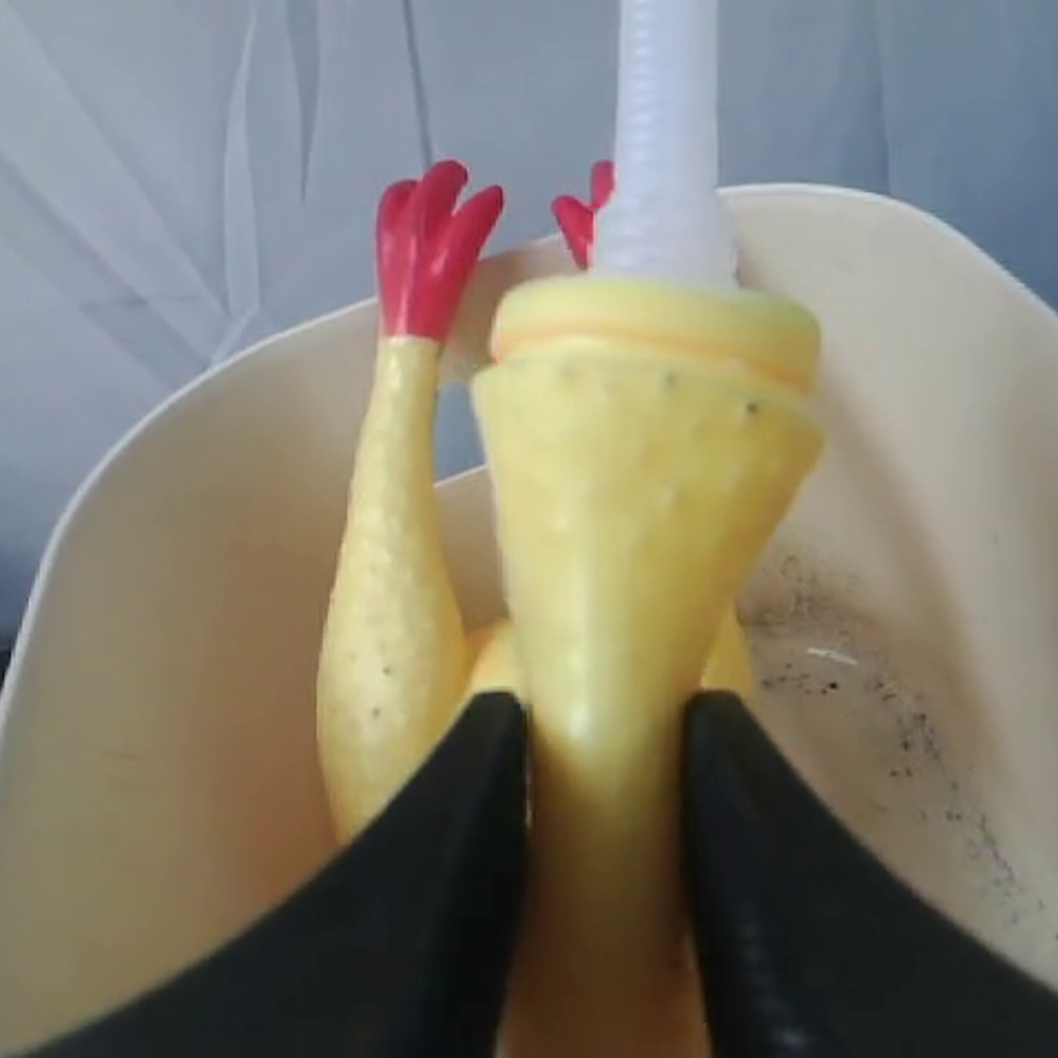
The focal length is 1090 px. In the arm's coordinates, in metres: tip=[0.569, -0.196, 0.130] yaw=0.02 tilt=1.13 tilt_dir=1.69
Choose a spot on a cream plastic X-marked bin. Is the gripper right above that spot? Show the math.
Cream plastic X-marked bin: at (1025, 616)
Where the gripper would land: (611, 766)
Gap right in the picture ≈ 0.065 m
Gap up in the picture ≈ 0.063 m
Picture right, in the arm's axes = (cos(yaw), sin(yaw)) = (cos(0.02), sin(0.02)) = (1.000, 0.020)
Picture up, in the arm's axes = (-sin(yaw), cos(yaw)) = (-0.020, 1.000)
Move = gap right × picture right + gap up × picture up = 0.065 × (1.000, 0.020) + 0.063 × (-0.020, 1.000) = (0.064, 0.064) m
Target = tip + move = (0.569, -0.196) + (0.064, 0.064) = (0.633, -0.132) m
Distance to move = √(0.064² + 0.064²) = 0.091 m
Lined up (within 0.02 m)? 0.091 ≥ 0.02, so no
